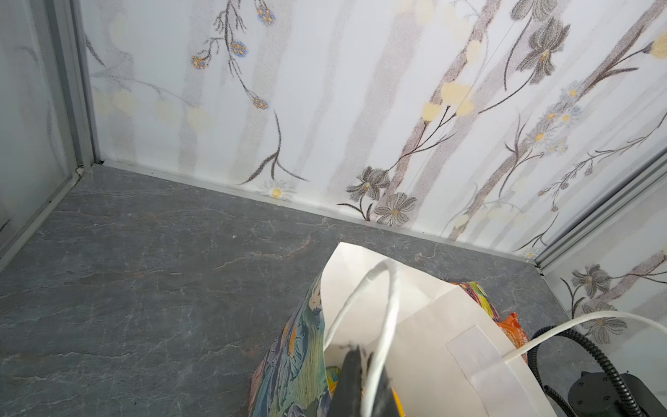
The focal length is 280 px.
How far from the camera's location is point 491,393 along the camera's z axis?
8.63 inches

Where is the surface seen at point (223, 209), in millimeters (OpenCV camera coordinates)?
(-194, 0, 536)

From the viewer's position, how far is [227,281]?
447mm

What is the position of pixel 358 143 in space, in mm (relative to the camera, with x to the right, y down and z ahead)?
(54, -123, 565)

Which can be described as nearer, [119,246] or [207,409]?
[207,409]

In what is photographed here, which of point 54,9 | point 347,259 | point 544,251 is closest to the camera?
point 347,259

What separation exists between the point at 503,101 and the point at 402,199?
0.29m

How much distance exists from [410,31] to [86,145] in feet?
1.80

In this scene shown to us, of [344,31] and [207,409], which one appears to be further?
[344,31]

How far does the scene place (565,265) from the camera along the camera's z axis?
32.07 inches

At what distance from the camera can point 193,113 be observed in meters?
0.50

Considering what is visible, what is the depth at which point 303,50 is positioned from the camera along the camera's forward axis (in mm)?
448

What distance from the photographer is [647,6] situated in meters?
0.42

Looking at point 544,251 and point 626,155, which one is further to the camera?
point 544,251

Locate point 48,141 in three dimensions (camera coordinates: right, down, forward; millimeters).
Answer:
(-404, -91, 453)

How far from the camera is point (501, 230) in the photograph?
0.78m

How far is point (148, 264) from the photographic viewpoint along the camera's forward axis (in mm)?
426

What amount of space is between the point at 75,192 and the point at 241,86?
28.1 centimetres

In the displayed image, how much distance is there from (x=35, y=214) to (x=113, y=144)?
147 mm

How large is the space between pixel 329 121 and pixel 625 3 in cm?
54.9

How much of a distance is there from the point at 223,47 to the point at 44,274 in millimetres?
352

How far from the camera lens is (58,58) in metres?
0.41

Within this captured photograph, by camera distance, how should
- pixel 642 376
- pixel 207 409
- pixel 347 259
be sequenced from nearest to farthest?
pixel 347 259 → pixel 207 409 → pixel 642 376
